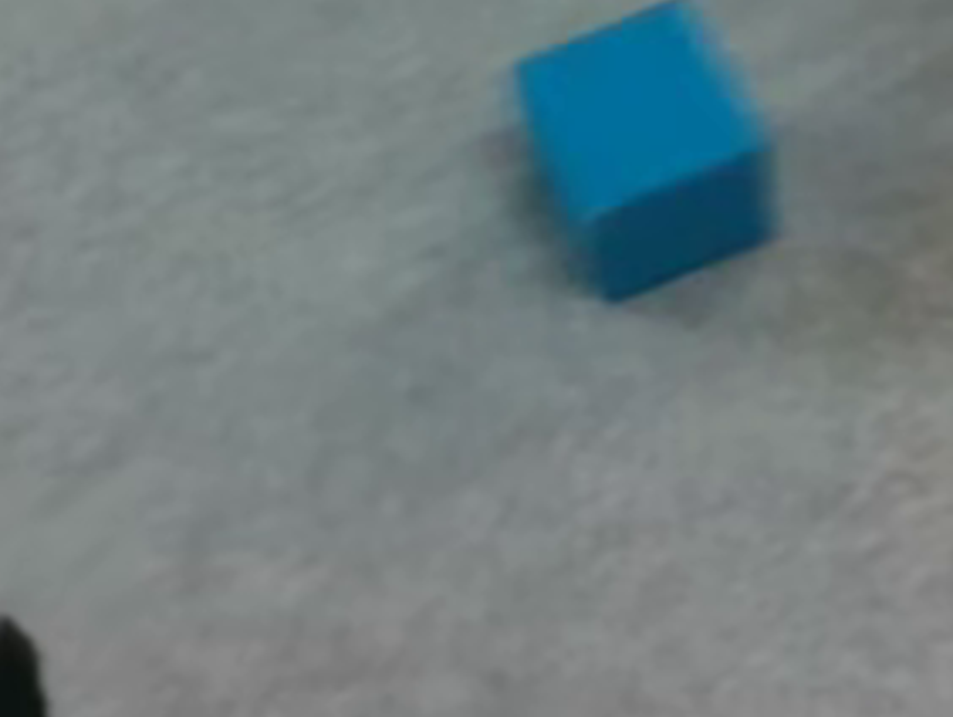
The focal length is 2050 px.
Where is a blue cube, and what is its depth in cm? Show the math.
Pixel: (643, 150)
Opposite edges: (599, 30), (696, 269)
Span in pixels = √((696 − 599)² + (269 − 30)²) = 258 px
Real span ≈ 4.5 cm
Depth = focal length × real span ÷ span in pixels = 2050 × 4.5 ÷ 258 = 35.8 cm
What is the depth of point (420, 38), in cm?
39.7
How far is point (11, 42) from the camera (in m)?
0.40
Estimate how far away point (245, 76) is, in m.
0.39
